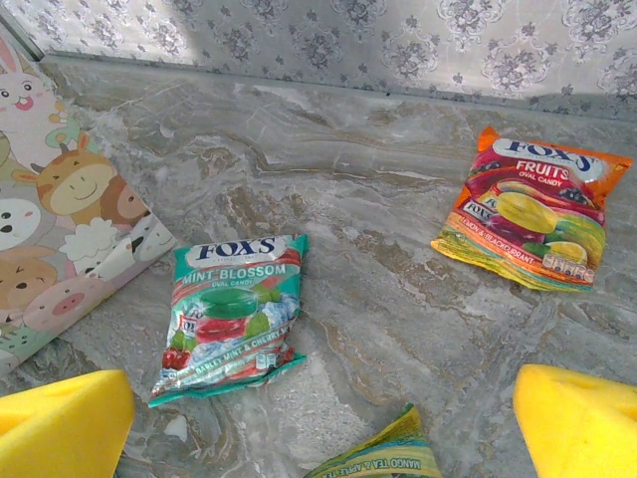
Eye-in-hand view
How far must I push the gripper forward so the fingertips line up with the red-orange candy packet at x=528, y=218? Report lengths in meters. About 0.241 meters, forward only.
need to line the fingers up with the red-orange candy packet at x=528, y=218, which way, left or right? I'm going with right.
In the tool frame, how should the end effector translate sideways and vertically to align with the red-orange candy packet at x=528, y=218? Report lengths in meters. The sideways and vertical offset from the gripper's axis to the red-orange candy packet at x=528, y=218 is 0.180 meters right and 0.054 meters down.
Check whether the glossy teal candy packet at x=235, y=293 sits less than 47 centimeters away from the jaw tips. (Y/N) Y
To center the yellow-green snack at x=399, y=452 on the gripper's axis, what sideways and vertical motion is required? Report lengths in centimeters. The sideways and vertical offset from the gripper's axis to the yellow-green snack at x=399, y=452 is 5.4 centimeters right and 17.5 centimeters down.
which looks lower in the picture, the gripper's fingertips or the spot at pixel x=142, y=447 The spot at pixel x=142, y=447 is lower in the picture.
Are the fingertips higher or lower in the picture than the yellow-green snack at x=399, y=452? In the picture, the fingertips appear higher than the yellow-green snack at x=399, y=452.
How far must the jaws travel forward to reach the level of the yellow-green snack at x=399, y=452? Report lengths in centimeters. The yellow-green snack at x=399, y=452: 10.9 centimeters.
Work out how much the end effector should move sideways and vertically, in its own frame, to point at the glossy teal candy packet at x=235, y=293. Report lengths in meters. The sideways and vertical offset from the gripper's axis to the glossy teal candy packet at x=235, y=293 is 0.074 meters left and 0.116 meters down.
